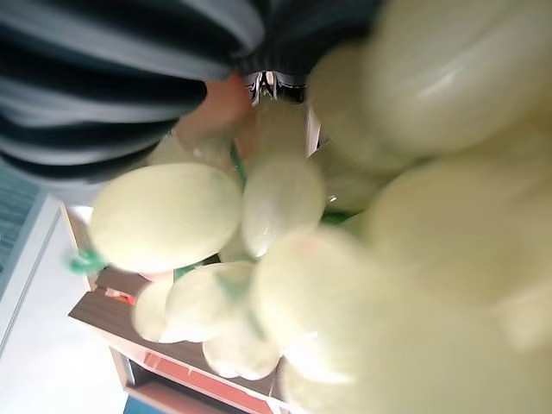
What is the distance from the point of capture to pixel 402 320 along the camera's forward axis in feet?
0.211

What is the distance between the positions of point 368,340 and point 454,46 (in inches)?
3.03

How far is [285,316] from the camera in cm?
7.6

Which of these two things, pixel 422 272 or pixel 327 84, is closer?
pixel 422 272

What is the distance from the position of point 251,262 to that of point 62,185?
6.6 cm

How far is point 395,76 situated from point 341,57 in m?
0.019

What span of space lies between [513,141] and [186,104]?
9.5cm

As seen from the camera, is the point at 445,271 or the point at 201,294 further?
the point at 201,294

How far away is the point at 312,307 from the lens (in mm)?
71

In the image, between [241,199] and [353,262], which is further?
[241,199]

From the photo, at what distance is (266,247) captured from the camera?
87 mm

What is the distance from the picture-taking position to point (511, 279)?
0.075 m

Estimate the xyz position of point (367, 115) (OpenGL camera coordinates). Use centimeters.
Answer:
(3.5, 3.4, -9.0)

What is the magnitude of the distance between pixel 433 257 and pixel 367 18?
0.223ft

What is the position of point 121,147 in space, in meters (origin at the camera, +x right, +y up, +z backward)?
(-0.035, 0.018, -0.069)

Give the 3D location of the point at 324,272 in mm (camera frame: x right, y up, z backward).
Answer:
(17, -14, -73)

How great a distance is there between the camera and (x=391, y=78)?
80 mm

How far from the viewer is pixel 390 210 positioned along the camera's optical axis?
69mm

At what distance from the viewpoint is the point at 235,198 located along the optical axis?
0.106 metres

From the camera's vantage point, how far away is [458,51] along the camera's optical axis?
0.229 feet
